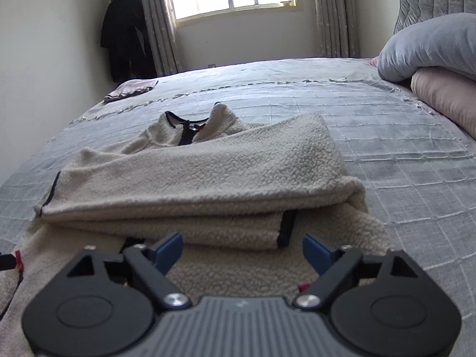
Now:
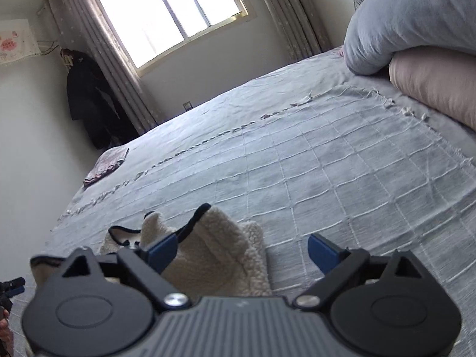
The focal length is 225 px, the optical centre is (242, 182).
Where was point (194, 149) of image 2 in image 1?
[240, 86]
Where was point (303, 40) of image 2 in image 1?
[336, 45]
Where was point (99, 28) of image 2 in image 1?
out of view
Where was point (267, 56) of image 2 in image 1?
[299, 47]
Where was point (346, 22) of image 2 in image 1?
[380, 42]
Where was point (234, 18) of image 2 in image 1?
[282, 4]
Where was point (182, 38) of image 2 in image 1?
[227, 6]
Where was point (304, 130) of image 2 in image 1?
[341, 95]
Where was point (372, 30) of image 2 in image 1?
[409, 46]
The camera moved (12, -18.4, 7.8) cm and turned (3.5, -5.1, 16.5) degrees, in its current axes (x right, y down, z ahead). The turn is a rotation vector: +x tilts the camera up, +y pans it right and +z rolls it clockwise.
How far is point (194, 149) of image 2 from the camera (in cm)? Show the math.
Same point in image 1: (240, 86)
Lens distortion: too large to triangulate
Depth ≈ 69.9 cm
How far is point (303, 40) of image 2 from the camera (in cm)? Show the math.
Same point in image 1: (336, 45)
Lens distortion: too large to triangulate
Depth ≈ 174.4 cm
